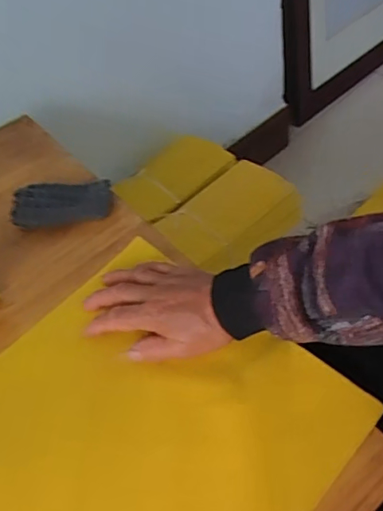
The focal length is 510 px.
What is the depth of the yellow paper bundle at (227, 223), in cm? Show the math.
Endpoints: (184, 256), (285, 180)
Actual size ≈ 21.4 cm
Apparent size = √((285 − 184)² + (256 − 180)²) = 126 px
Depth = focal length × actual size ÷ apparent size = 510 × 21.4 ÷ 126 = 86.6 cm
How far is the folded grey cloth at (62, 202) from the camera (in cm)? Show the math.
Endpoints: (11, 208), (115, 203)
Actual size ≈ 11.8 cm
Apparent size = √((115 − 11)² + (208 − 203)²) = 104 px
Depth = focal length × actual size ÷ apparent size = 510 × 11.8 ÷ 104 = 57.9 cm
